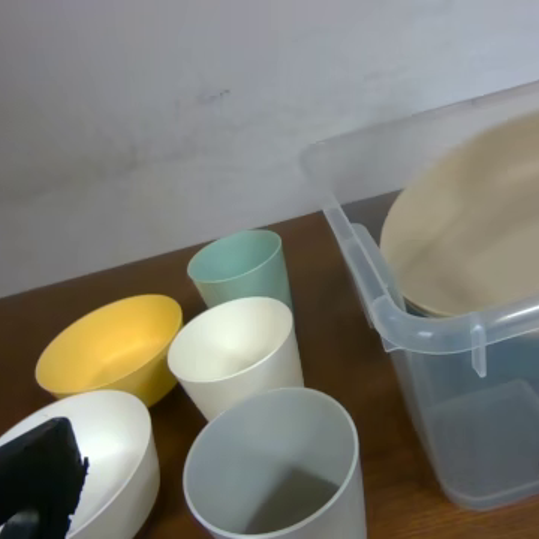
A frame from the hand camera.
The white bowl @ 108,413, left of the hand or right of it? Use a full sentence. Aligning the TCP with the white bowl @ 108,413 requires a shift to the left.
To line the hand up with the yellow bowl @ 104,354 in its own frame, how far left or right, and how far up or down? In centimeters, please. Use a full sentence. In the end effector's frame, pointing the fingers straight at the yellow bowl @ 104,354 calls for a shift of 19.0 cm left and 18.3 cm down.
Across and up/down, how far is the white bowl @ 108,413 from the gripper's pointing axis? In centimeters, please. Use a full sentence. The in-plane displacement from the gripper axis to the white bowl @ 108,413 amounts to 14.1 cm left and 15.8 cm down.
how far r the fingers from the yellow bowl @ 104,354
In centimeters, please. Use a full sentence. The yellow bowl @ 104,354 sits 38.6 cm from the gripper's fingertips.
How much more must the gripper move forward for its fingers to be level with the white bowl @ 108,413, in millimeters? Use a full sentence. Along the gripper's pointing direction, the white bowl @ 108,413 lies ahead of the fingertips by 179 mm.
